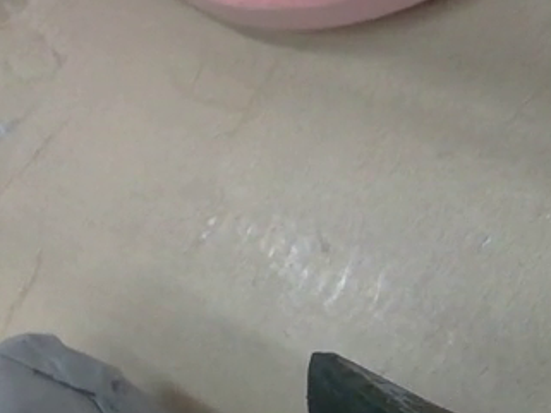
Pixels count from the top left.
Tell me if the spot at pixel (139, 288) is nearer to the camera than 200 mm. Nope
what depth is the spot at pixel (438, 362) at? In this image, the depth of the spot at pixel (438, 362) is roughly 221 mm.
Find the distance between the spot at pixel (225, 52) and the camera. From where the picture was taken, the spot at pixel (225, 52) is about 278 mm away.
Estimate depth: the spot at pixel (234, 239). Judging by eye, the spot at pixel (234, 239) is 256 mm from the camera.
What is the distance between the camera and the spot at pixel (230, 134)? Measured from the camera, the spot at pixel (230, 134) is 268 mm away.
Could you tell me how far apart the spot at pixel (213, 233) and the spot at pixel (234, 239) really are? Between the spot at pixel (213, 233) and the spot at pixel (234, 239), the distance is 8 mm.
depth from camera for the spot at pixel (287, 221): From the lens, the spot at pixel (287, 221) is about 250 mm away.
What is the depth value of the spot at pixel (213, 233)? From the lens, the spot at pixel (213, 233) is about 259 mm away.
